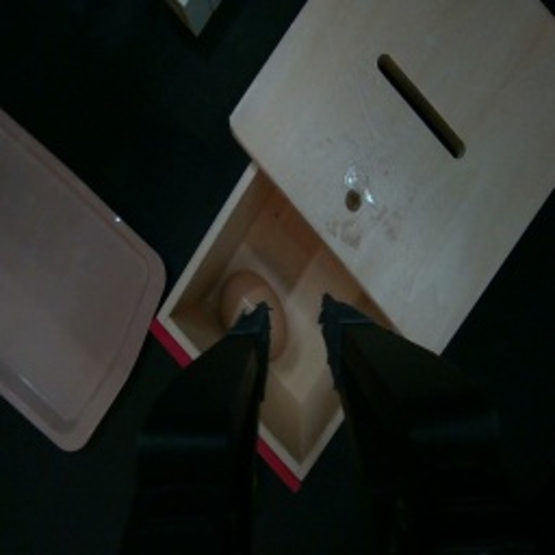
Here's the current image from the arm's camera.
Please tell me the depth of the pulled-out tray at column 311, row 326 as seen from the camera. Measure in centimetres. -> 29.3 centimetres, roughly.
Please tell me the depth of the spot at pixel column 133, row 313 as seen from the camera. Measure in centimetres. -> 30.3 centimetres, roughly.
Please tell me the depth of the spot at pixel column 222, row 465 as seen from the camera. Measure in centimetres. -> 7.0 centimetres, roughly.
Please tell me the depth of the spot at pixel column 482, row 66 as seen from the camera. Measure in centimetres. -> 18.7 centimetres, roughly.
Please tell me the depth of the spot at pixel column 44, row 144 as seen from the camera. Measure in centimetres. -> 31.4 centimetres, roughly.
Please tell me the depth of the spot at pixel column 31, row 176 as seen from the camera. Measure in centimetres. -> 31.2 centimetres, roughly.
